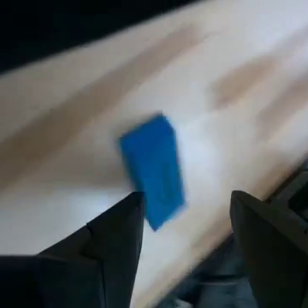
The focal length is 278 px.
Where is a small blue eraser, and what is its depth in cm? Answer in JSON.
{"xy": [152, 169], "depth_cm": 10.9}
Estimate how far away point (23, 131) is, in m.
0.077
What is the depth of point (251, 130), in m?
0.149
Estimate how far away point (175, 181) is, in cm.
12.1
